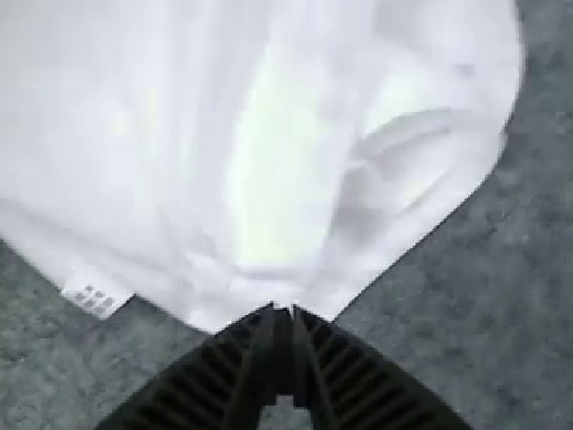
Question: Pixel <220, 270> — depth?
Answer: approximately 19 cm

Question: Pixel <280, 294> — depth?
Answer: approximately 19 cm

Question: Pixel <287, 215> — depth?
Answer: approximately 18 cm

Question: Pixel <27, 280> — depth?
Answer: approximately 18 cm

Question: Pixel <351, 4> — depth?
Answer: approximately 17 cm

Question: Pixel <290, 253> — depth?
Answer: approximately 19 cm

